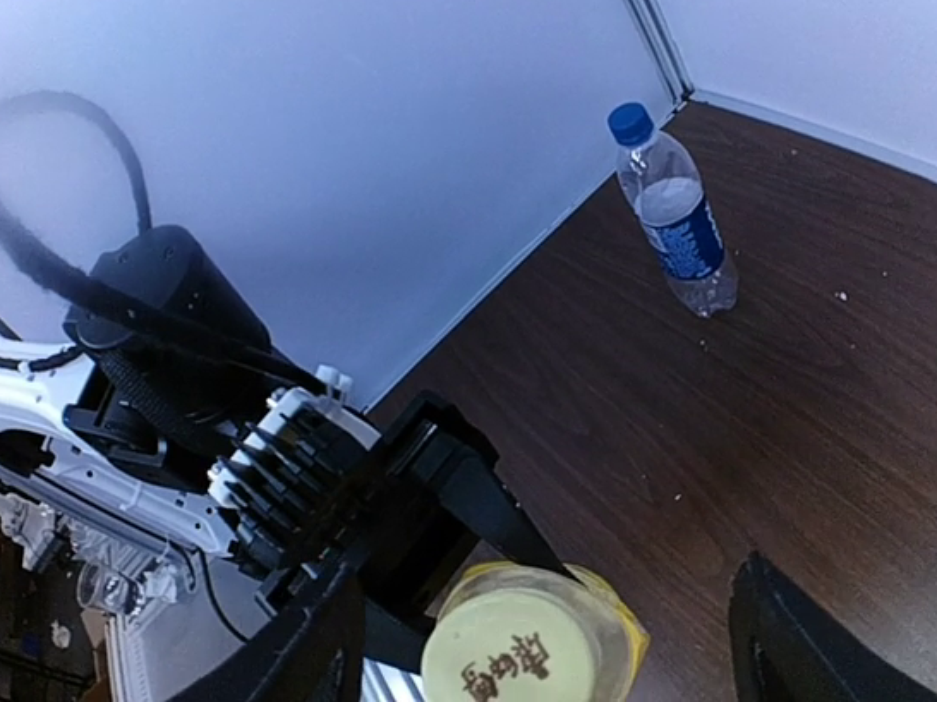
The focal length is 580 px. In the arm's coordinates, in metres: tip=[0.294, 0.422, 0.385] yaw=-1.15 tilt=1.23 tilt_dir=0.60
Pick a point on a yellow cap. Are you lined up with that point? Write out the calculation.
Yellow cap: at (508, 646)
Where the gripper would land if lowered vertically: (619, 626)
Error right in the image ≈ -0.022 m
Error up in the image ≈ -0.005 m
Image right, in the arm's axes = (cos(yaw), sin(yaw)) = (cos(-1.15), sin(-1.15)) = (0.408, -0.913)
Image up, in the arm's axes = (-sin(yaw), cos(yaw)) = (0.913, 0.408)
Move = error right * image right + error up * image up = -0.022 * (0.408, -0.913) + (-0.005) * (0.913, 0.408) = (-0.014, 0.018) m
Target = tip + move = (0.294, 0.422) + (-0.014, 0.018) = (0.280, 0.440) m
Distance to move = sqrt((-0.014)^2 + 0.018^2) = 0.023 m
Lined up (within 0.02 m)? 0.023 >= 0.02, so no
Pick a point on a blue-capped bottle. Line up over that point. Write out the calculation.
Blue-capped bottle: at (658, 174)
Where the gripper would land if lowered vertically: (619, 626)
Error right in the image ≈ 0.012 m
Error up in the image ≈ 0.331 m
Image right, in the arm's axes = (cos(yaw), sin(yaw)) = (cos(-1.15), sin(-1.15)) = (0.408, -0.913)
Image up, in the arm's axes = (-sin(yaw), cos(yaw)) = (0.913, 0.408)
Move = error right * image right + error up * image up = 0.012 * (0.408, -0.913) + 0.331 * (0.913, 0.408) = (0.307, 0.124) m
Target = tip + move = (0.294, 0.422) + (0.307, 0.124) = (0.601, 0.546) m
Distance to move = sqrt(0.307^2 + 0.124^2) = 0.331 m
Already lined up (within 0.02 m)? 0.331 >= 0.02, so no
